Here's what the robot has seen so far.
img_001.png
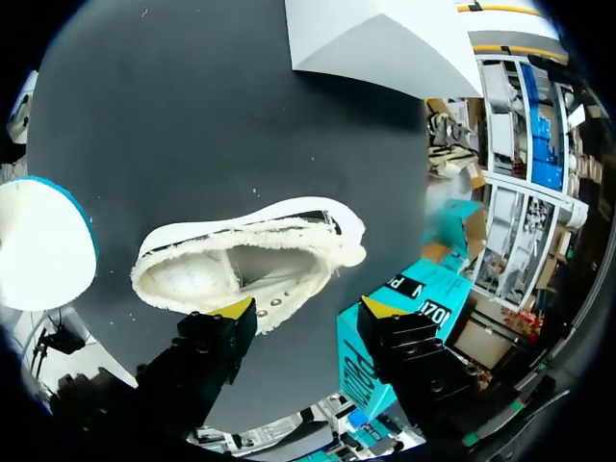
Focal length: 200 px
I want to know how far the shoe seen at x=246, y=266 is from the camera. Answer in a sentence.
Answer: The shoe seen at x=246, y=266 is at a depth of 23.0 cm.
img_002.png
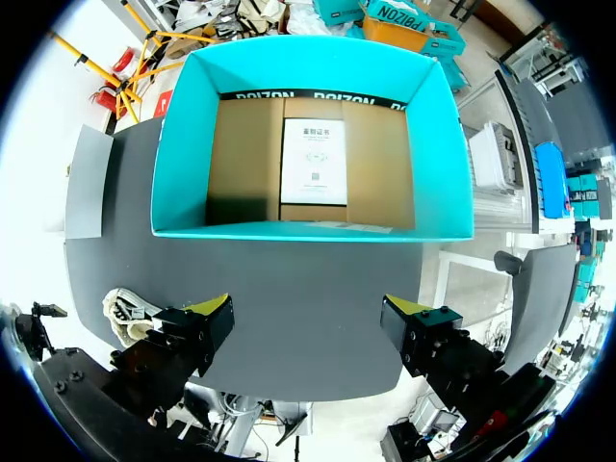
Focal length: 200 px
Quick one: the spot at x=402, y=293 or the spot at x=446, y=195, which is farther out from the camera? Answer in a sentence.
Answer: Ranking the spot at x=446, y=195 and the spot at x=402, y=293 by depth, the farther comes out as the spot at x=402, y=293.
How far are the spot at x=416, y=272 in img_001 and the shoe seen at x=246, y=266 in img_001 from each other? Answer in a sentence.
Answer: Going straight from the spot at x=416, y=272 in img_001 to the shoe seen at x=246, y=266 in img_001 covers 38.0 cm.
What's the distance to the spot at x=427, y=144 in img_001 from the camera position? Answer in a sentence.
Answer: Seen from the camera, the spot at x=427, y=144 in img_001 lies at a depth of 35.4 cm.
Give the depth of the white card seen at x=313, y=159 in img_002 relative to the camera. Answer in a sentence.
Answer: As far as I can tell, the white card seen at x=313, y=159 in img_002 is 34.7 cm from the camera.
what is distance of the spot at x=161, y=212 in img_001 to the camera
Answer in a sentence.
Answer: The camera sees the spot at x=161, y=212 in img_001 at a depth of 16.8 cm.
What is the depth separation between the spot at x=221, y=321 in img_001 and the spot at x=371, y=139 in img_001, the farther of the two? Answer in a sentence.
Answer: Depth-wise, the spot at x=371, y=139 in img_001 exceeds the spot at x=221, y=321 in img_001 by 19.7 cm.
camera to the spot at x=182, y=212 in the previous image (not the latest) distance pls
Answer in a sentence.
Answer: The distance between the lens and the spot at x=182, y=212 in the previous image (not the latest) is 18.1 cm.
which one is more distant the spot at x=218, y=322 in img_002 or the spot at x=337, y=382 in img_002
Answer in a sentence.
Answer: Between the spot at x=218, y=322 in img_002 and the spot at x=337, y=382 in img_002, the one lying at greater depth is the spot at x=337, y=382 in img_002.
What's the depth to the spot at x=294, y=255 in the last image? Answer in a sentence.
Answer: The spot at x=294, y=255 in the last image lies at roughly 35.1 cm from the camera.
